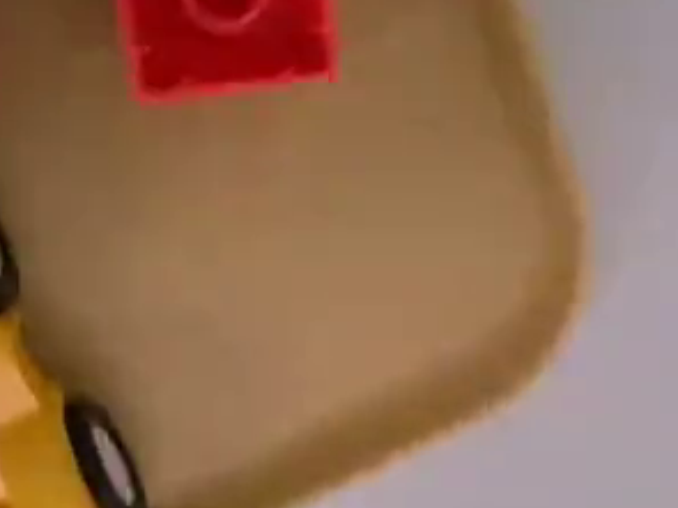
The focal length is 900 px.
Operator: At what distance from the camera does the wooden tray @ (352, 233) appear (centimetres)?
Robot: 17.2 cm
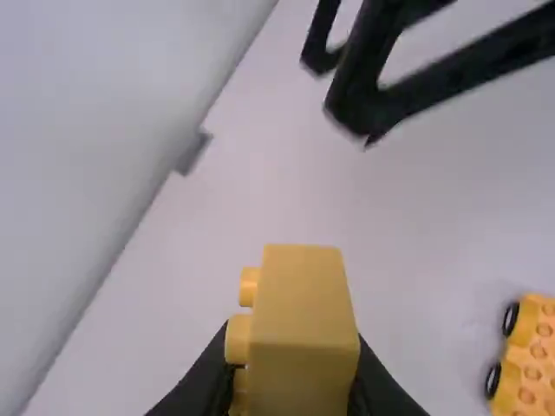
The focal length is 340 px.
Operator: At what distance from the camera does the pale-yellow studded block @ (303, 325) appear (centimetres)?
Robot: 5.9 cm
